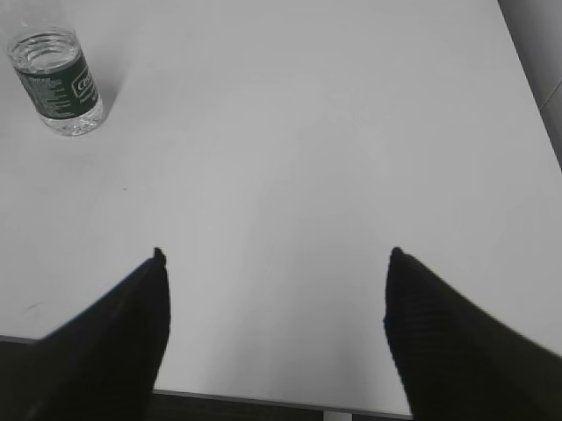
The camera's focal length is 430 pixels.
point 314,104 camera depth ... 19 inches.
distance from point 23,382 to point 5,74 ... 20 inches.
camera depth of point 86,95 ... 16 inches.
farther from camera (point 5,74 vs point 48,103) ... Point 5,74.
point 360,91 compared to point 23,382, nearer ... Point 23,382.
camera-to-point 386,52 distance ... 21 inches.
point 360,91 → point 386,52 length ... 3 inches.
